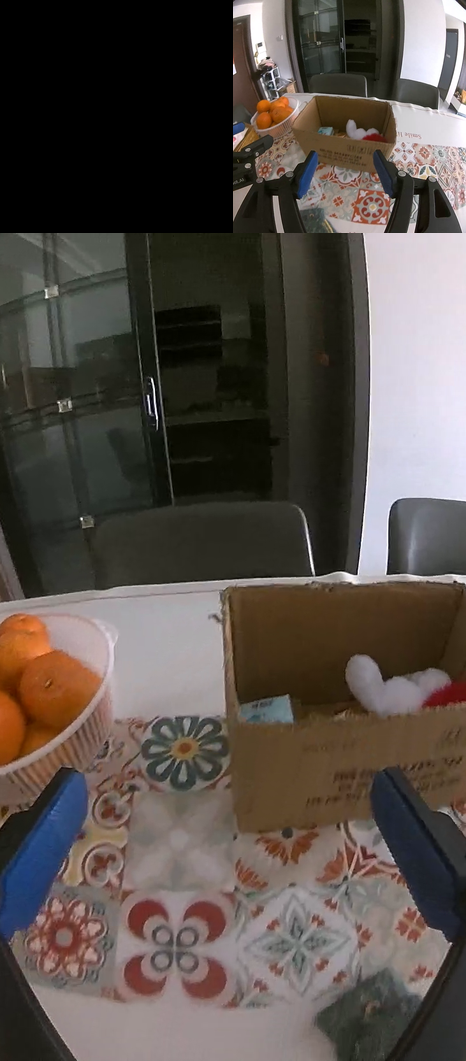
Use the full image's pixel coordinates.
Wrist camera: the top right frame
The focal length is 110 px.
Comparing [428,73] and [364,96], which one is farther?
[428,73]

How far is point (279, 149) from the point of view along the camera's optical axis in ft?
1.145

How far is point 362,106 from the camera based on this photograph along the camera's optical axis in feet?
1.058

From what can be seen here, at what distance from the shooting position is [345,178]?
27.7cm

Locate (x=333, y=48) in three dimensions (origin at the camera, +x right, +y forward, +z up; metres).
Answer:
(-0.204, 1.286, 0.930)

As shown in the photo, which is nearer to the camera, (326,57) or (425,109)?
(425,109)

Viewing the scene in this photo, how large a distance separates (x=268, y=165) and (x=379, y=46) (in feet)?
5.489

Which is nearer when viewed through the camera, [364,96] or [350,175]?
[350,175]

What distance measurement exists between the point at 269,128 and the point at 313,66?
145.1 cm

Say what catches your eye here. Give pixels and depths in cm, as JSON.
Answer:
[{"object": "teal pack", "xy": [325, 130], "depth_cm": 36.7}, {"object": "white-and-red plush", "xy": [361, 133], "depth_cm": 31.4}]

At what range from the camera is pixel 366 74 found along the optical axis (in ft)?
5.299

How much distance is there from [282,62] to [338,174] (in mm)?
1850

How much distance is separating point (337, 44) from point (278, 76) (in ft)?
3.633

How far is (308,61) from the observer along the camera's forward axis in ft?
4.806

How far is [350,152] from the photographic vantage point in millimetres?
232

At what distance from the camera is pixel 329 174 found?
0.944 ft

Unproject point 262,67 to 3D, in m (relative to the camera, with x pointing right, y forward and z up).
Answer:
(-1.373, 1.223, 0.811)

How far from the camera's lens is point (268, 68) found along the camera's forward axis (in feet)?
4.125
